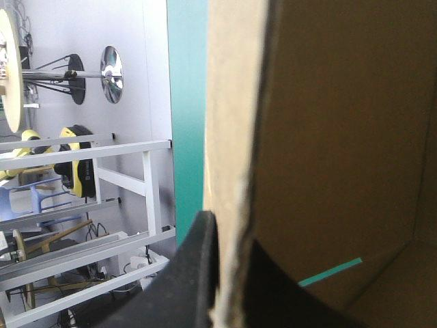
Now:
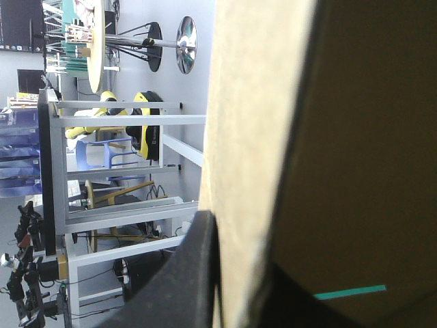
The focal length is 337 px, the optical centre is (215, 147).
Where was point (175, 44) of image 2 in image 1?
[100, 74]
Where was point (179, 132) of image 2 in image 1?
[115, 163]
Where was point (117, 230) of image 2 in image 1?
[55, 280]
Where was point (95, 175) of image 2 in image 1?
[23, 222]
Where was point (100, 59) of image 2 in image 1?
[18, 96]
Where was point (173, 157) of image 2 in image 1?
[111, 191]
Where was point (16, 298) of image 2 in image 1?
out of view
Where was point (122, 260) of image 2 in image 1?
[68, 310]
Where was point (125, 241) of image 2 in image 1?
[67, 290]
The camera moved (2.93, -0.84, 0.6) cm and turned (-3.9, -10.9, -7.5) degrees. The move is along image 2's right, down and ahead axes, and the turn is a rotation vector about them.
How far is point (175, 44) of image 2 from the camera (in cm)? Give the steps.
Match in image 1: (100, 74)
Lens distortion: small
Without the rotation = (100, 74) rotated by (3.9, 10.9, 7.5) degrees = (178, 43)
Shift in x = 178 - 175 = 3 px, too small to triangulate
Depth by eye: about 326.7 cm
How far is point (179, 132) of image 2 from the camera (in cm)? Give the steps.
Match in image 1: (115, 163)
Lens distortion: small
Without the rotation = (115, 163) rotated by (3.9, 10.9, 7.5) degrees = (182, 131)
Shift in x = 182 - 179 = 3 px, too small to triangulate
Depth by eye: about 331.6 cm
